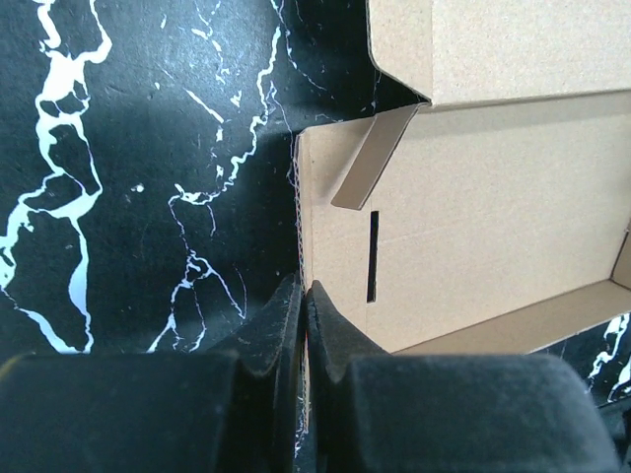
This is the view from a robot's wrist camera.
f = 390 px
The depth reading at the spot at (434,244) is 20.4 cm.
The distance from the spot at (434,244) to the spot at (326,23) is 11.9 cm.
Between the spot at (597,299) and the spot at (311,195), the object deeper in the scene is the spot at (597,299).
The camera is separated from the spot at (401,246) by 19.7 cm.
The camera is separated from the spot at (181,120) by 14.9 cm.
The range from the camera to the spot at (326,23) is 15.6 cm.
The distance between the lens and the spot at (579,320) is 24.0 cm.
